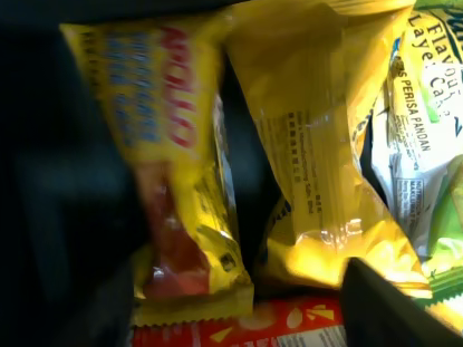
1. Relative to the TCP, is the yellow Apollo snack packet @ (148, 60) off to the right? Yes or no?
No
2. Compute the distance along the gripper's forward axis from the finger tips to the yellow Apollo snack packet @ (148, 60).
Roughly 4 centimetres
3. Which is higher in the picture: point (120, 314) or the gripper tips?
The gripper tips
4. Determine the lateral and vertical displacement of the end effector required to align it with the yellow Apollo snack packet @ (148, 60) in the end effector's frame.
Left 2 centimetres, up 5 centimetres
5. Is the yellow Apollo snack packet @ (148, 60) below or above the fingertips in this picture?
Above
